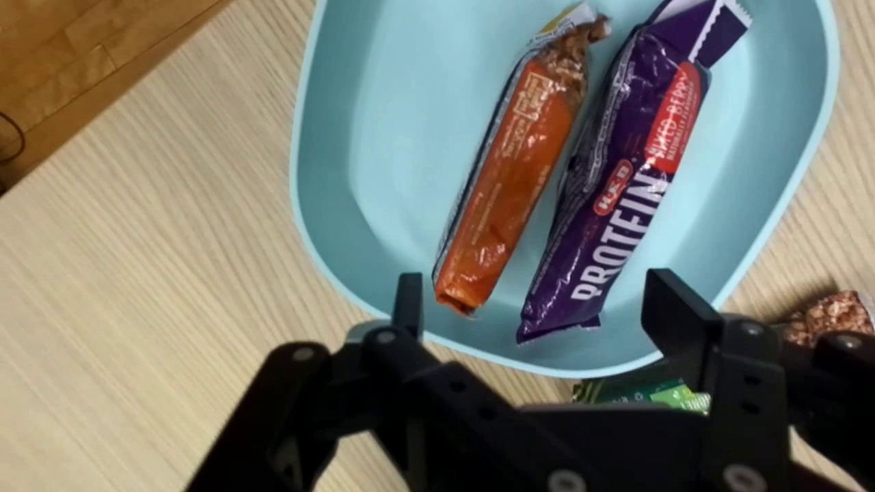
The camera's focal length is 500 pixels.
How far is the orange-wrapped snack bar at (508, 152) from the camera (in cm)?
18.0
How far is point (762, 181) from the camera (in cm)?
19.0
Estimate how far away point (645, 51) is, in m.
0.168
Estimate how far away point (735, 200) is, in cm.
20.0
